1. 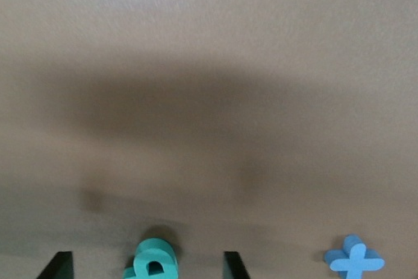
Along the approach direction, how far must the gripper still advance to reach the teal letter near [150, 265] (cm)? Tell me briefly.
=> The teal letter near [150, 265]: 0.9 cm.
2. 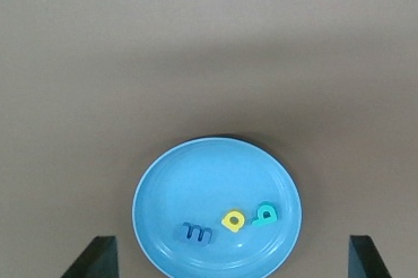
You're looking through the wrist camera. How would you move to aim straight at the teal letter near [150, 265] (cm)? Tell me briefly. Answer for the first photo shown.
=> About 0.1 cm to the right and 0.5 cm down.
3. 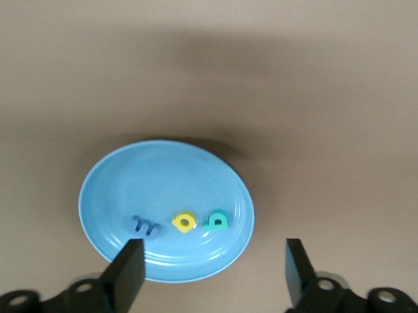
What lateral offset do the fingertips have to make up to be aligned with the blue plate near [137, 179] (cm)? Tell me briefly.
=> I'd say 10.1 cm to the left.
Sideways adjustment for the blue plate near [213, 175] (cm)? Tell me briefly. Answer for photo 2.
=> I'd say 4.8 cm to the left.
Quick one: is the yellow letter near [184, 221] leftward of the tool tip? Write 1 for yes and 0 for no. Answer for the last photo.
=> 1
